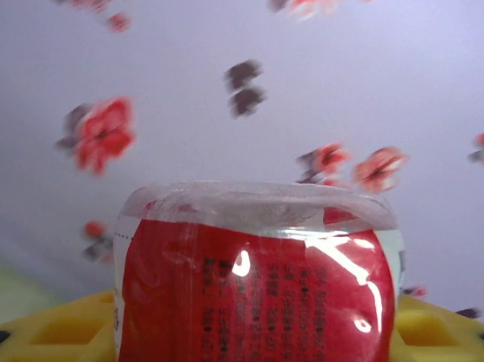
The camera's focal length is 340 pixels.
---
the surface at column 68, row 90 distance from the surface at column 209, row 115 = 18.0 cm
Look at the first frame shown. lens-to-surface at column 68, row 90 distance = 42.0 cm
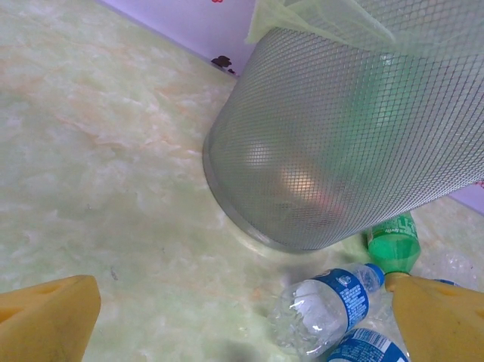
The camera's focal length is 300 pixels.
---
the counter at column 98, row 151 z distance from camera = 28.5 cm
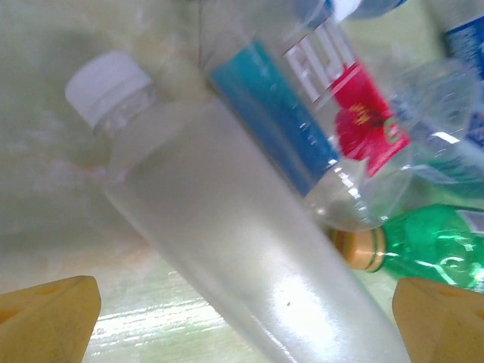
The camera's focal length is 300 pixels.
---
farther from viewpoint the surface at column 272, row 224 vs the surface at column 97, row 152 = The surface at column 97, row 152
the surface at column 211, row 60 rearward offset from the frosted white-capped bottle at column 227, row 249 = 5.5 cm
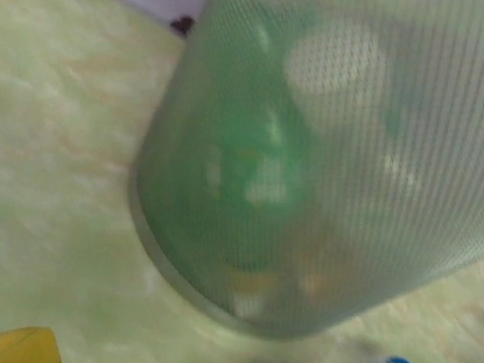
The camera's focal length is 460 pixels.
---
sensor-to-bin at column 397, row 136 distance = 16.8 cm
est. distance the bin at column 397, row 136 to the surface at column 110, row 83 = 27.2 cm
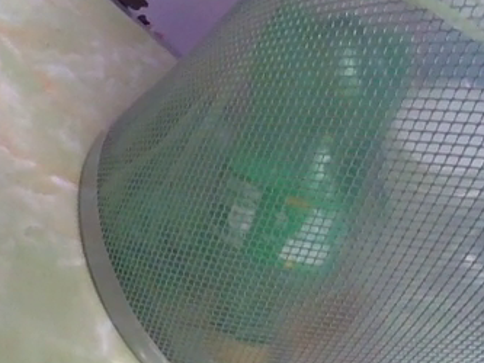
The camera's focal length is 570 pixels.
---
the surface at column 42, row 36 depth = 34.7 cm
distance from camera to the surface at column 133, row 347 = 27.9 cm
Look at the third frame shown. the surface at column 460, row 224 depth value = 16.9 cm
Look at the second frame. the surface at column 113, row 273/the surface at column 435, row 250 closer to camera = The surface at column 113, row 273
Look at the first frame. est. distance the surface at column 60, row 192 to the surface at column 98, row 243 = 9.2 cm
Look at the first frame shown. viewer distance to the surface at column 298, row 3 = 37.5 cm
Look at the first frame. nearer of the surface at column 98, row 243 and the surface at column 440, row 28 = The surface at column 440, row 28
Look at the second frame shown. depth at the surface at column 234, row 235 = 31.2 cm
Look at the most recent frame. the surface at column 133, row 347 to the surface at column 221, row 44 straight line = 15.2 cm
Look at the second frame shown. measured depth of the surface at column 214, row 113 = 40.3 cm
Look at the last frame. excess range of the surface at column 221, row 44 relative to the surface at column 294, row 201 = 3.5 cm
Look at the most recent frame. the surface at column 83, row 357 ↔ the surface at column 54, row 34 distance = 20.8 cm
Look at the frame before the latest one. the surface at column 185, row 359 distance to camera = 27.7 cm
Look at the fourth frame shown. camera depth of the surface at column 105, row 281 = 28.1 cm
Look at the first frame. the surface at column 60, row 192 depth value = 47.4 cm
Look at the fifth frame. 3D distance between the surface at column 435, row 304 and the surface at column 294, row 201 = 6.4 cm
